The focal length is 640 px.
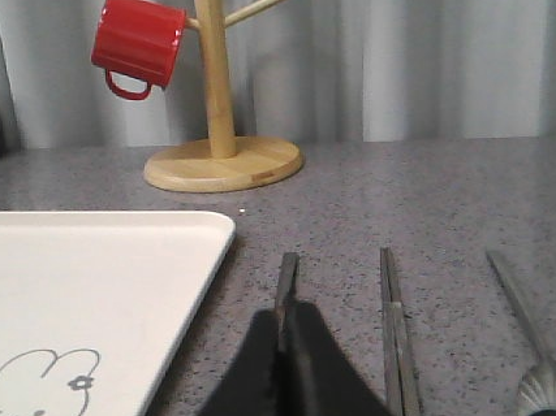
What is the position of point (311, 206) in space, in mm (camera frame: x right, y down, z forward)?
(26, -2, 501)

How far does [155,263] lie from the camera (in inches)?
16.46

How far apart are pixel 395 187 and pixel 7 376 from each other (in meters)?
0.328

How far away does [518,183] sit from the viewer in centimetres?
52.2

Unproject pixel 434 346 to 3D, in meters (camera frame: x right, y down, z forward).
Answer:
(0.076, 0.067, 0.315)

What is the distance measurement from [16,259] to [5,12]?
14.05 inches

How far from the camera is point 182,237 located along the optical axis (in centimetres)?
45.3

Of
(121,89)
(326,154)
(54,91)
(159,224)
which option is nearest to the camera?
(159,224)

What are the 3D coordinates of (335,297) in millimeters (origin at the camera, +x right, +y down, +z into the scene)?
(32, 50, 366)

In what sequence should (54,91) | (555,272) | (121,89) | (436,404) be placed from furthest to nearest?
1. (54,91)
2. (121,89)
3. (555,272)
4. (436,404)

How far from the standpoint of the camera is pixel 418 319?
1.112 ft

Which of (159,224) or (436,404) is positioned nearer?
(436,404)

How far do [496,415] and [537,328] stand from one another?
0.071 m

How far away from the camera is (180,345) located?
0.329 meters

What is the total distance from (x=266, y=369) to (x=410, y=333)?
250 mm

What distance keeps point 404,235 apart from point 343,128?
26.4cm

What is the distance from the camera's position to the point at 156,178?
56.8cm

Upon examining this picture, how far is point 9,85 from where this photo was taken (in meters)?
0.704

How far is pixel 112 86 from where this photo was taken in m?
0.568

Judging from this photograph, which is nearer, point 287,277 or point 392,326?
point 392,326

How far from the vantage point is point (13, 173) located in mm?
628

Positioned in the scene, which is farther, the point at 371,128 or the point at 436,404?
the point at 371,128

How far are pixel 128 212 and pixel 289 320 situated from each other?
383 millimetres
